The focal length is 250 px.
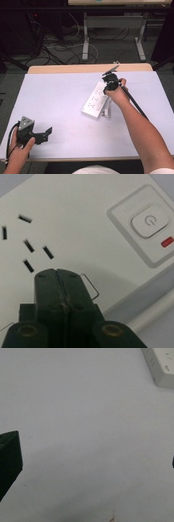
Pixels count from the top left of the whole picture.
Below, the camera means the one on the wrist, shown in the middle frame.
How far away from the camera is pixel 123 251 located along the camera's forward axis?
0.14 metres

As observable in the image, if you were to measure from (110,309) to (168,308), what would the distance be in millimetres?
37

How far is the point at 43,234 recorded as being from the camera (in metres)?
0.14

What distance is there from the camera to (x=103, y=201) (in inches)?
5.60

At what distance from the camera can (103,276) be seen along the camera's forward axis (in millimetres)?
133

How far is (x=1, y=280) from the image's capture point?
0.13 meters

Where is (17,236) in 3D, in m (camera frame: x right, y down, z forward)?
(-0.038, -0.013, 0.135)

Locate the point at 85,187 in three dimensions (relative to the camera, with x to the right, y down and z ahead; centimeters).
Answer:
(-0.1, -4.0, 14.4)

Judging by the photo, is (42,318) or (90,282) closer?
(42,318)

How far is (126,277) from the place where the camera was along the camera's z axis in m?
0.13

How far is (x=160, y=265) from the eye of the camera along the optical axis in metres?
0.14

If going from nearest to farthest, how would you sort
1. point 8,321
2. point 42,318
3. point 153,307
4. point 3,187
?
point 42,318 < point 8,321 < point 153,307 < point 3,187

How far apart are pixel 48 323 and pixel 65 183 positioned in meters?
0.09

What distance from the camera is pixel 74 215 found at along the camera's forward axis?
0.14 m

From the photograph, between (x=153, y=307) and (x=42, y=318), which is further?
(x=153, y=307)

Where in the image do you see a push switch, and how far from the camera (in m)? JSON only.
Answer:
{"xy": [150, 221], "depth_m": 0.139}
